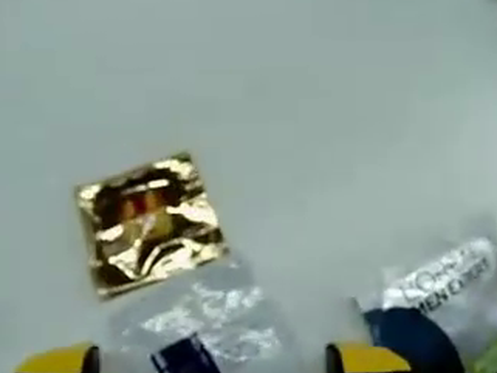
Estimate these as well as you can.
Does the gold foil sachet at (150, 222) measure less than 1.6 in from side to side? No.
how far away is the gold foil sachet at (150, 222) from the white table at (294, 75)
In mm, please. ~143 mm
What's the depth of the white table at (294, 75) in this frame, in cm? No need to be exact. 21 cm from the camera.
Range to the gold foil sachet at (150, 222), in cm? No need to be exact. That's 16 cm.
